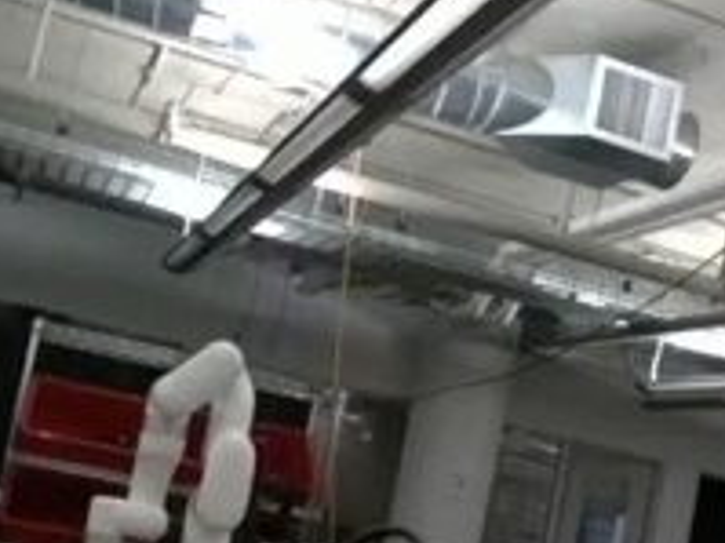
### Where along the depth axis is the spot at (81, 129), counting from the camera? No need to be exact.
489cm

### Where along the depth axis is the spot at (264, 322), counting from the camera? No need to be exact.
563cm

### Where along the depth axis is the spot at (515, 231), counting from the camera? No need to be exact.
528cm

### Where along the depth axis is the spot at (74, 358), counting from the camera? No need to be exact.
489cm

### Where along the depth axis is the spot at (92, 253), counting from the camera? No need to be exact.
537cm

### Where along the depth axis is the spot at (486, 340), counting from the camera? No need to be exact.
583cm

